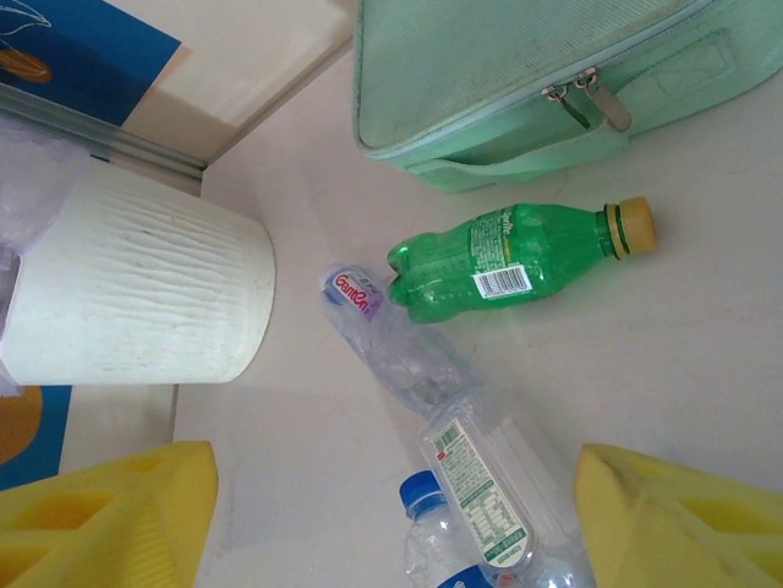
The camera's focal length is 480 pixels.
<question>In this shot, which object is closer to the gripper's fingertips, the green bottle at column 518, row 254 or the mint-green zip case at column 477, row 92?</question>
<answer>The green bottle.</answer>
<question>If the robot moves its gripper to the right, does the gripper move away from the blue-capped bottle at column 438, row 554? Reply YES or NO.</question>
<answer>NO.</answer>
<question>quick one: in the image, would the green bottle at column 518, row 254 go down or up to get to the blue-capped bottle at column 438, row 554?</question>
<answer>Down.</answer>
<question>If we drive the gripper forward 30 cm, do the fingertips go past the point where they'd be even with the blue-capped bottle at column 438, row 554? Reply YES or NO.</question>
<answer>YES.</answer>
